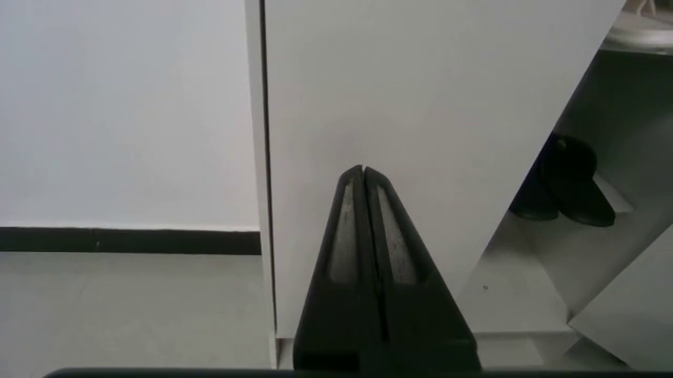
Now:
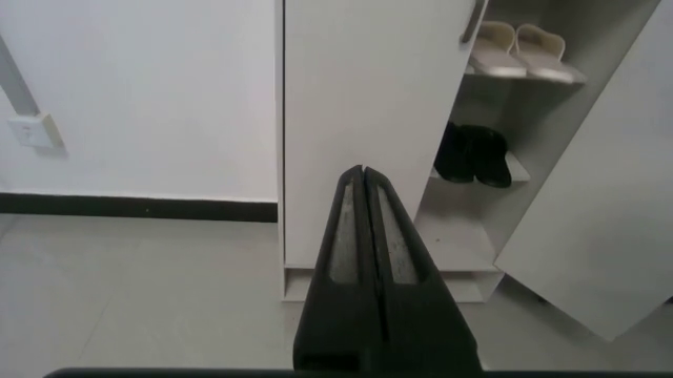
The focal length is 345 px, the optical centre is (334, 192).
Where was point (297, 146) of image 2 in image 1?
[281, 173]
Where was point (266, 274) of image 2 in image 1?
[249, 332]
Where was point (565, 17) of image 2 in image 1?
out of view
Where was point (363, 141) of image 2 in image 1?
[400, 163]
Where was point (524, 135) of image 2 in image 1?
[620, 145]
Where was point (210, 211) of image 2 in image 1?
[178, 243]
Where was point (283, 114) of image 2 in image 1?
[252, 116]
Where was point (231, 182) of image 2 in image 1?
[203, 206]
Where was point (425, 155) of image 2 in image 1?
[502, 185]
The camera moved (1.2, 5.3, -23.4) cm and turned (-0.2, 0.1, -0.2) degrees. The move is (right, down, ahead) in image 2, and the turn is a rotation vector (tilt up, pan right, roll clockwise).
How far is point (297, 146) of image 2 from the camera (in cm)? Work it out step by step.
In image 1: (281, 173)
Lens distortion: small
With the camera's turn undone = (281, 173) rotated by (0.2, -0.1, 0.2) degrees = (280, 172)
Disparity in y = 172 - 146 = 26 px
Pixels from centre = 172 - 192 = -20 px
Depth = (focal length · move down - pixels from centre · move ahead) / disparity = (345 · 5.3 - (-20) · (-23.4)) / 26 = (1828.5 - 468) / 26 = 1360.5 / 26 = 52.3 cm
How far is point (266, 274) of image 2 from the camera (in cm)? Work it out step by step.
In image 1: (249, 332)
Lens distortion: small
With the camera's turn undone = (249, 332) rotated by (0.2, -0.1, 0.2) degrees = (248, 330)
Disparity in y = 330 - 274 = 56 px
Pixels from centre = 330 - 192 = 138 px
Depth = (focal length · move down - pixels from centre · move ahead) / disparity = (345 · 5.3 - 138 · (-23.4)) / 56 = (1828.5 - (-3229.2)) / 56 = 5057.7 / 56 = 90.3 cm
